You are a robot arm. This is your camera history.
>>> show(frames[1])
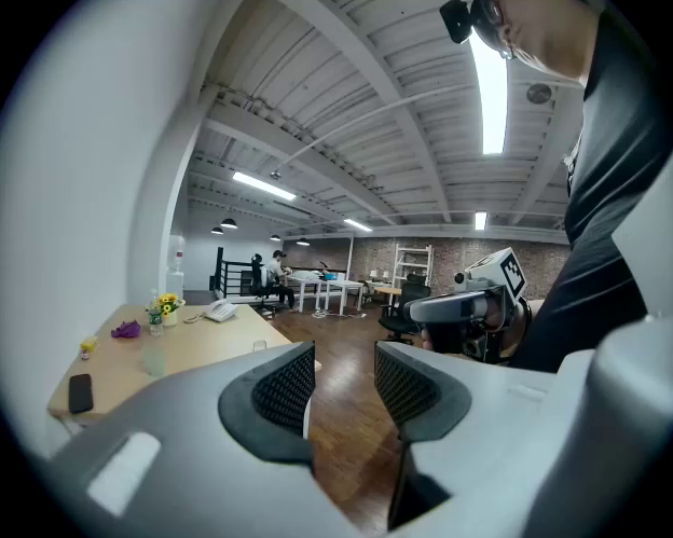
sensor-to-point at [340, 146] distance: 2.17 metres
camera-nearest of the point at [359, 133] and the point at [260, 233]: the point at [359, 133]
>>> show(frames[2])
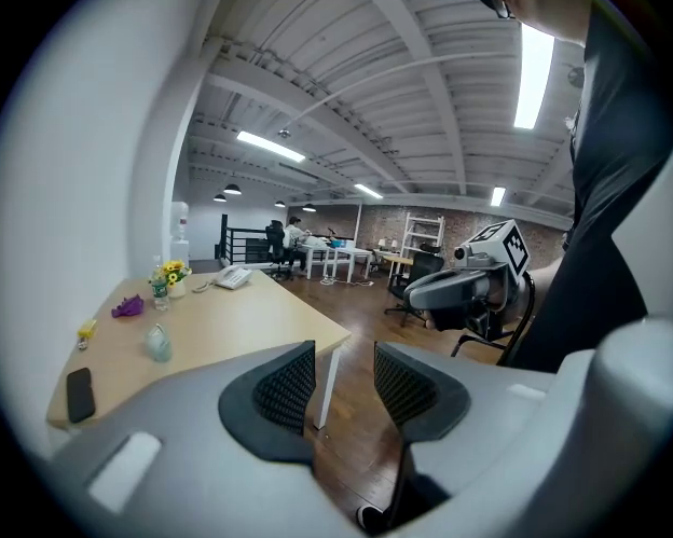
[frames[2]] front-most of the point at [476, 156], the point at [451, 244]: the point at [476, 156]
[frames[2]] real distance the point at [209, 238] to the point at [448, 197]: 7.52 metres
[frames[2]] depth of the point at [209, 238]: 4.62 metres
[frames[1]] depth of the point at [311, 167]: 2.30 metres
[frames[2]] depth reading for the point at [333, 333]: 0.62 metres
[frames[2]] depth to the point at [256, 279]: 1.06 metres
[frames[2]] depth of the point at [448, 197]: 3.86 metres
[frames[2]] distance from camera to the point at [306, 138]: 2.80 metres
